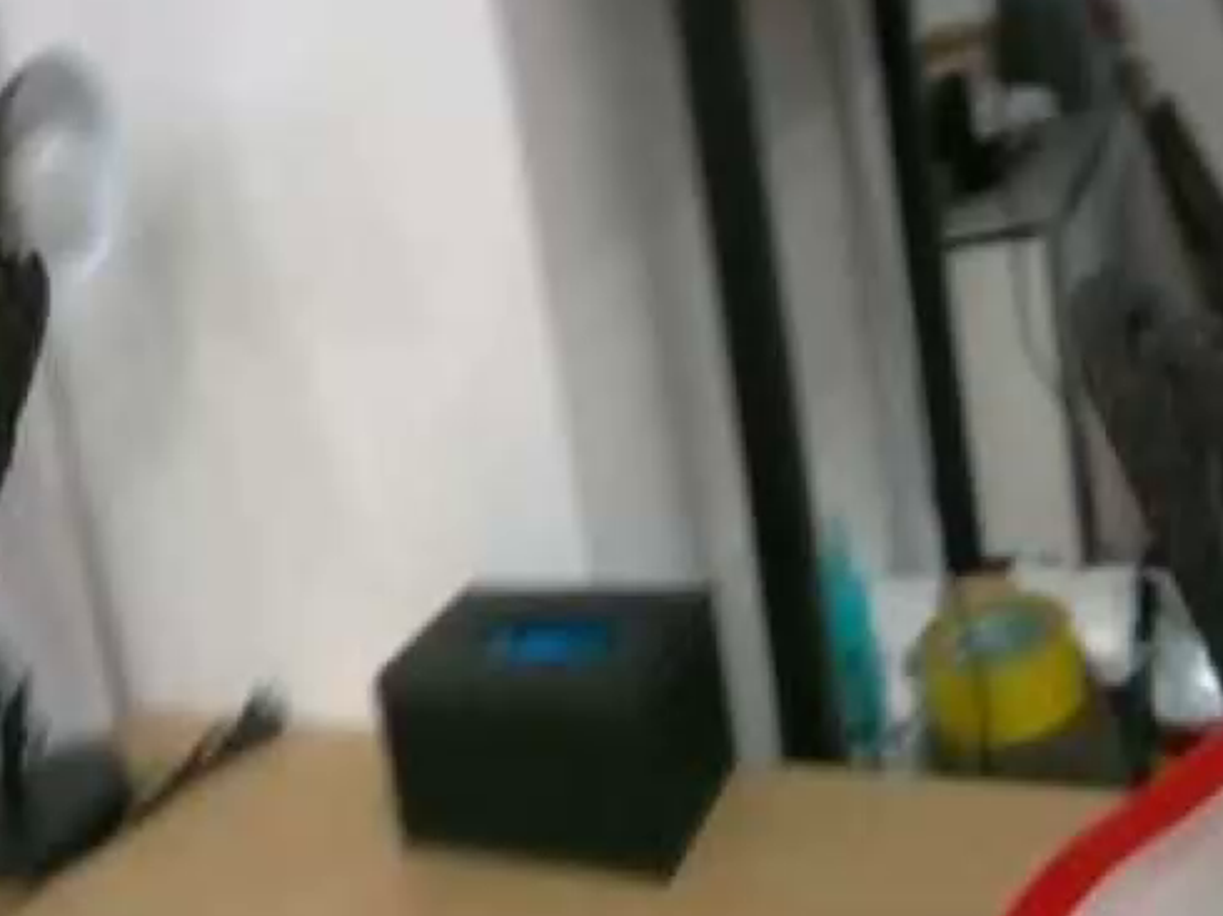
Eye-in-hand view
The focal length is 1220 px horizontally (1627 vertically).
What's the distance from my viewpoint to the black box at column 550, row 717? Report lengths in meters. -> approximately 0.742 meters
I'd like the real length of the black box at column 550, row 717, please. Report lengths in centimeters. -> approximately 22.8 centimeters
